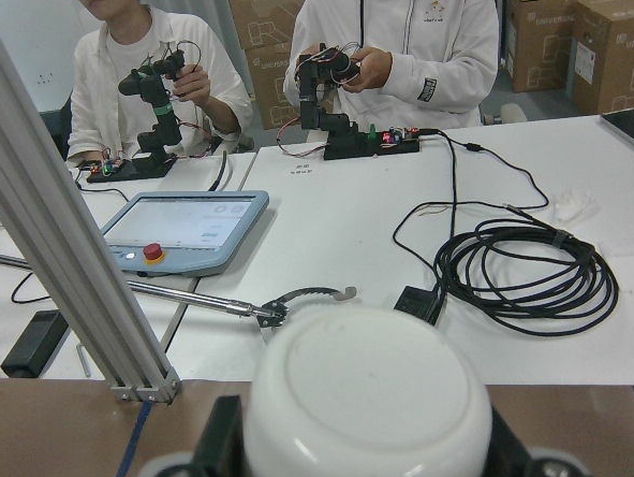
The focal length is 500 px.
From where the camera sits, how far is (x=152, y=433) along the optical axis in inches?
19.61

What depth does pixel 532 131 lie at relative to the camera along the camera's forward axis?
3.259ft

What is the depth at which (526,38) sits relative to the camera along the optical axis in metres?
2.640

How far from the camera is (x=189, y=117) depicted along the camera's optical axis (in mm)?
1303

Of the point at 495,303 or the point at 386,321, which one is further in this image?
the point at 495,303

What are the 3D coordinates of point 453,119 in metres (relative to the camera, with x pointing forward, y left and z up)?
(1.297, -0.353, 0.308)

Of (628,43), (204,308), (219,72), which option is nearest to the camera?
(204,308)

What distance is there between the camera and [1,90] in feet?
1.063

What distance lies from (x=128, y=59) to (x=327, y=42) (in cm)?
56.4

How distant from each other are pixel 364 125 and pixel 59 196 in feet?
2.929

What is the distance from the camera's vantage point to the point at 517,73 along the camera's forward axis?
9.083 feet

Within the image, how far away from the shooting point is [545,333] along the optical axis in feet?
1.992

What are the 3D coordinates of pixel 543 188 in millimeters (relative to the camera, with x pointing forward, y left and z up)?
(838, -379, 84)

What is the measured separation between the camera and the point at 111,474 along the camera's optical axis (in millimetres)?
472

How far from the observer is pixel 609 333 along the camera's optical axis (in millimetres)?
595

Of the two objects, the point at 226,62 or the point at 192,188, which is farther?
the point at 226,62

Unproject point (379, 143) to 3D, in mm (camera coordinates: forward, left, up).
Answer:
(1027, -128, 195)

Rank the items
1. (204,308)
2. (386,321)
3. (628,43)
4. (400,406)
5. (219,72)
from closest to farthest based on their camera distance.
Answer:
(400,406) < (386,321) < (204,308) < (219,72) < (628,43)

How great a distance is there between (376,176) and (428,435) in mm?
870

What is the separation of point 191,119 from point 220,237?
596 millimetres

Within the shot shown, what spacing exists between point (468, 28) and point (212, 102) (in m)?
0.675

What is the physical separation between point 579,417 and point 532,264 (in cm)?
29.4

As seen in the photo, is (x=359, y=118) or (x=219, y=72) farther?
(x=219, y=72)
